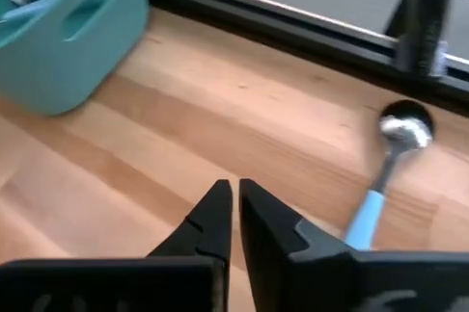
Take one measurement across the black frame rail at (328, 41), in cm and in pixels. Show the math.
True span ~ 2.8 cm
Edges: (321, 63), (335, 21)
Span in pixels = sqrt((335 - 321)**2 + (63 - 21)**2) = 44 px
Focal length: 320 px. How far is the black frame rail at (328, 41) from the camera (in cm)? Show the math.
Depth = focal length * true span / span in pixels = 320 * 2.8 / 44 = 20.4 cm
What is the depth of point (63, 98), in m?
0.201
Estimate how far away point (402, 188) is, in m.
0.168
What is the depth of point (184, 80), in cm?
22.2
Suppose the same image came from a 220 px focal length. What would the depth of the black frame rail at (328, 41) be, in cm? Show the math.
Depth = focal length * true span / span in pixels = 220 * 2.8 / 44 = 14.0 cm
